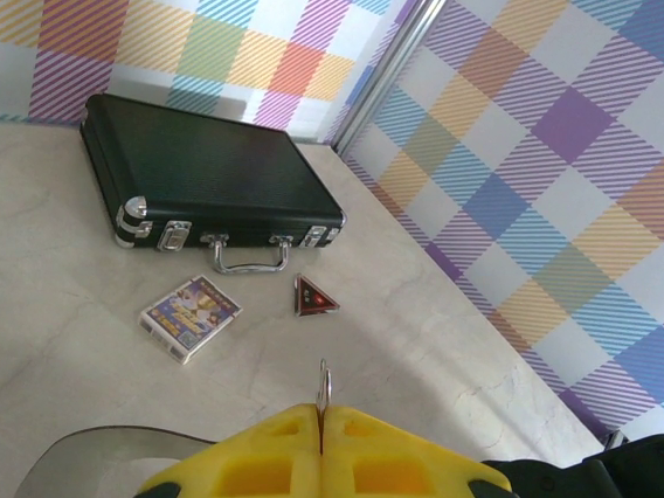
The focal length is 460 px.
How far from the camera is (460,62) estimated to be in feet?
2.78

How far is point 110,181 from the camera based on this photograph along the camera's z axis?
47.1 centimetres

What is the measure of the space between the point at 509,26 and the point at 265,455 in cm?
87.9

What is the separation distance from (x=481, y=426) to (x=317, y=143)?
64.6 centimetres

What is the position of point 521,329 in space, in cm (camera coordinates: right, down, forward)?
(33.9, 14.3, 82.5)

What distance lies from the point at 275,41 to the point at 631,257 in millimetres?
643

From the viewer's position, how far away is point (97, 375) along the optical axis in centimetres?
36.3

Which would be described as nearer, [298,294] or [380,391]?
[380,391]

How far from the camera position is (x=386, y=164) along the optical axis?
0.97 metres

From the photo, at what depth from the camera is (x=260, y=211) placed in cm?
53.5

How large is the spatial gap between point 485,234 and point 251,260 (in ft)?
1.57

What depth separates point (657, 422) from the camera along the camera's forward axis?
0.71m

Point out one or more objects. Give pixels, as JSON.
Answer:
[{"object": "keyring", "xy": [322, 386]}]

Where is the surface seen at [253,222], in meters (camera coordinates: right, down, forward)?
(-0.092, -0.030, 0.531)

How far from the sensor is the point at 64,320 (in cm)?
38.1

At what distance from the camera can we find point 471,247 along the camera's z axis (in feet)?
2.86

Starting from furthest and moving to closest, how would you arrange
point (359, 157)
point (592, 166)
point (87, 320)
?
point (359, 157), point (592, 166), point (87, 320)

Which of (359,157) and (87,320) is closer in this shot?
(87,320)
